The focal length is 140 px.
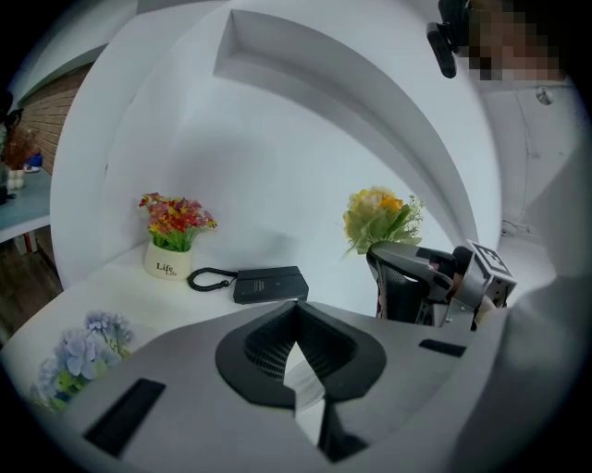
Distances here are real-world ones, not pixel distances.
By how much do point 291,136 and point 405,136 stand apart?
1.529 ft

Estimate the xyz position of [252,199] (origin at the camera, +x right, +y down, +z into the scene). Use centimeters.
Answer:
(-12.0, -9.8, 37.6)

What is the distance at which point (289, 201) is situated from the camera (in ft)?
1.314

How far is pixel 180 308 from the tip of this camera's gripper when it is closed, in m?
0.279

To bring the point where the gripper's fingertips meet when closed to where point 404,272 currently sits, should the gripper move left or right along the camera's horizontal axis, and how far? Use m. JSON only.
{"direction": "right", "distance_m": 0.117}

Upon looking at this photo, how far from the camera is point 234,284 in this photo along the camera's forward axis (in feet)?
1.209

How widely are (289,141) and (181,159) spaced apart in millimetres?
314

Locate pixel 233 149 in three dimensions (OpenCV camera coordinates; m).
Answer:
(-0.169, -0.235, 0.333)

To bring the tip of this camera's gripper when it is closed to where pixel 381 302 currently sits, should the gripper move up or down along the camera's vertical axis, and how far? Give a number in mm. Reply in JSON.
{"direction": "down", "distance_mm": 30}

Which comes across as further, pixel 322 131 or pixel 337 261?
pixel 337 261

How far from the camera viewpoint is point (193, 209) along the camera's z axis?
276mm

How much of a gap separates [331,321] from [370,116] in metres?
0.630

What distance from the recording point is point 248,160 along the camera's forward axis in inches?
13.74

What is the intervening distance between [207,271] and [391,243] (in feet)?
1.434

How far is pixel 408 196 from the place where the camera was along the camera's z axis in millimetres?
504

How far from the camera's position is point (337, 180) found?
1.371 feet

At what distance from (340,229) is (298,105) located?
0.422 meters

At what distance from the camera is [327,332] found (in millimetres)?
68

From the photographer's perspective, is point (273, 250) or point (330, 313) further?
point (273, 250)

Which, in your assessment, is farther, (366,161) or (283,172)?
(366,161)

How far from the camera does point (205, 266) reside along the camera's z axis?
1.258ft

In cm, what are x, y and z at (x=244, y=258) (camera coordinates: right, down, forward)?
(-15.2, 7.4, 40.8)

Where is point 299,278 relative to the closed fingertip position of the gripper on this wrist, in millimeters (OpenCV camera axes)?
(5, 72, 271)

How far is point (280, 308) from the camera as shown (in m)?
0.094

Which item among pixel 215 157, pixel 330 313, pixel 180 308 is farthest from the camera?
pixel 215 157

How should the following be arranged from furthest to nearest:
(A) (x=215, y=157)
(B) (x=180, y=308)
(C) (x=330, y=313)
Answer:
1. (A) (x=215, y=157)
2. (B) (x=180, y=308)
3. (C) (x=330, y=313)

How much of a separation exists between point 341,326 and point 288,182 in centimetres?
38.1
